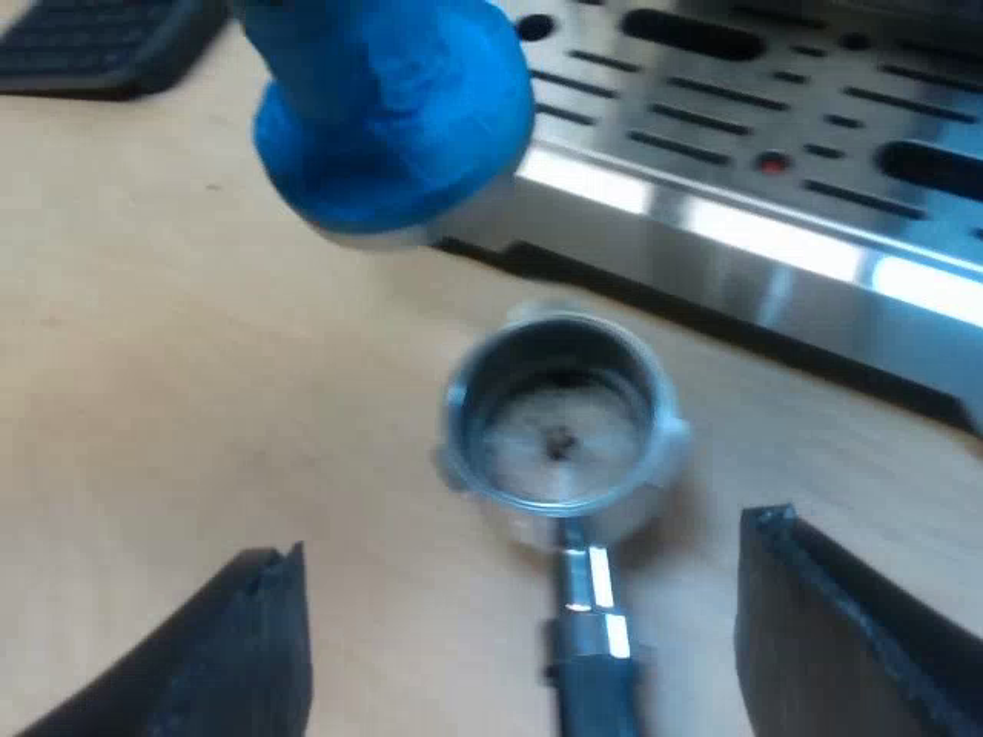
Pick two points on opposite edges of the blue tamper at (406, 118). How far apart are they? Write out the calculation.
Physical span ≈ 4.8 cm
Edge pixels: (255, 118), (533, 118)
Apparent span = 533 - 255 = 278 px
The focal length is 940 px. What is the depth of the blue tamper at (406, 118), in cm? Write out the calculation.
Distance from the camera = focal length · physical span / apparent span = 940 · 4.8 / 278 = 16.2 cm
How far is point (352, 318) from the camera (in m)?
0.361
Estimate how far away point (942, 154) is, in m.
0.288
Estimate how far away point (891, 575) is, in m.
0.268
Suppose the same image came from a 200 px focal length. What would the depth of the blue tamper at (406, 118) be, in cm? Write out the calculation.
Distance from the camera = focal length · physical span / apparent span = 200 · 4.8 / 278 = 3.5 cm
